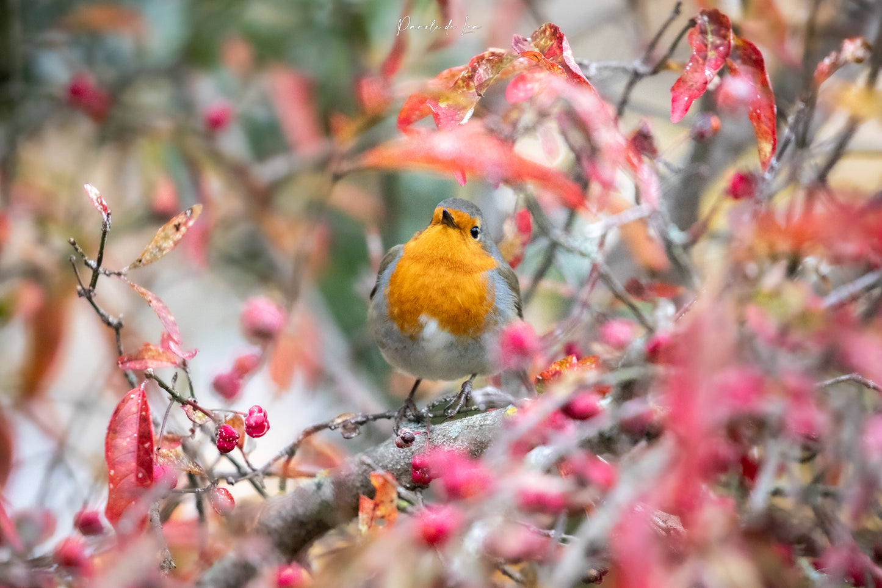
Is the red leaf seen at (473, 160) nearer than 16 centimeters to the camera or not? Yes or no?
No.
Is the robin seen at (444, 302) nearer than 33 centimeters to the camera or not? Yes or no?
No.
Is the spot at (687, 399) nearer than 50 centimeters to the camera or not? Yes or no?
Yes.
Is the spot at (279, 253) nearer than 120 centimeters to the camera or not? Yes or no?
Yes.
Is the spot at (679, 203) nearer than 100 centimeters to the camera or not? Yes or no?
Yes.
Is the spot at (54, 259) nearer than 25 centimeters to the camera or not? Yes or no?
No.
